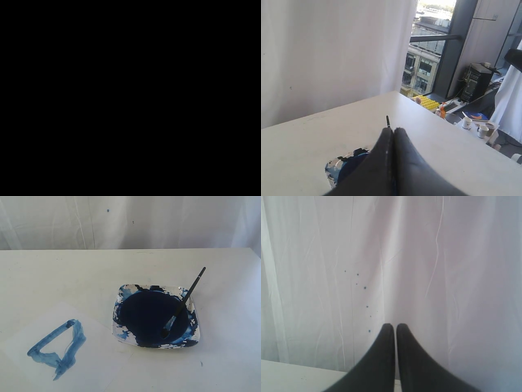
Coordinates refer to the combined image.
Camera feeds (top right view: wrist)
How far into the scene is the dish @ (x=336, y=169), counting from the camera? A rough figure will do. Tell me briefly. Depth: 563 millimetres.
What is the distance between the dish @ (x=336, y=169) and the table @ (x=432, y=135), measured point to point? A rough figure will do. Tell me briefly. It comes to 392 millimetres.
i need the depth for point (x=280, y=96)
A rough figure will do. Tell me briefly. Roughly 731 millimetres from the viewpoint.
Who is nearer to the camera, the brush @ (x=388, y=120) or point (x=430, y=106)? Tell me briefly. The nearer one is the brush @ (x=388, y=120).
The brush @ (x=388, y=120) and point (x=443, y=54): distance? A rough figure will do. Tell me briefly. About 1879 millimetres.
